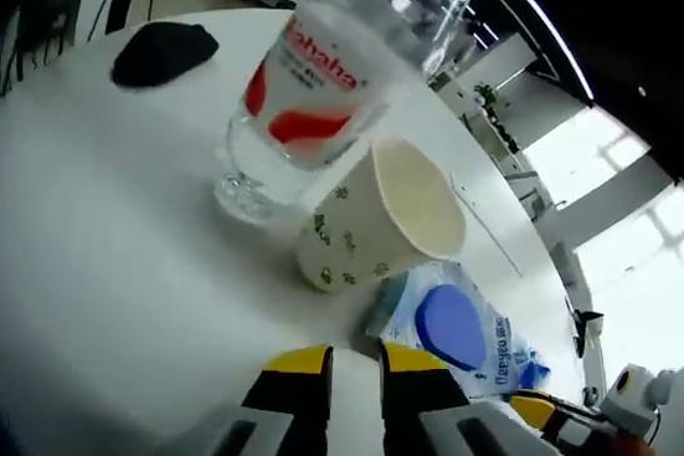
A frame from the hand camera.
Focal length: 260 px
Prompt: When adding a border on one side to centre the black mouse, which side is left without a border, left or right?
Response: Right

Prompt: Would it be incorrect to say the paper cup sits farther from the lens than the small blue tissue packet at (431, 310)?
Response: Yes

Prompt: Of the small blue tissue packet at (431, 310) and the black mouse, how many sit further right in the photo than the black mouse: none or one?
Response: One

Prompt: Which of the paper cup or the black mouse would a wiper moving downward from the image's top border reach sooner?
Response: The black mouse

